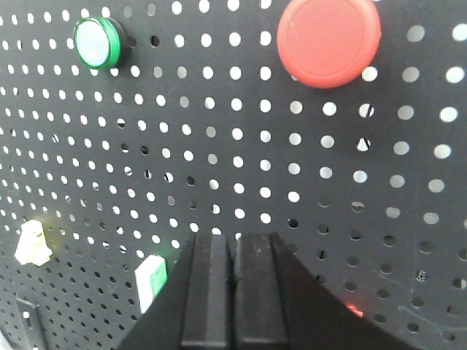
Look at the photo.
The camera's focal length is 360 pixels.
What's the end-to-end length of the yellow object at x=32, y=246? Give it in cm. 3.3 cm.
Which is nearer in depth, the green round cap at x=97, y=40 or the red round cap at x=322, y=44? The red round cap.
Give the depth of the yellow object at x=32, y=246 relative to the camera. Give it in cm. 29.7 cm.
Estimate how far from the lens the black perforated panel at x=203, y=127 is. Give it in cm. 20.9 cm.
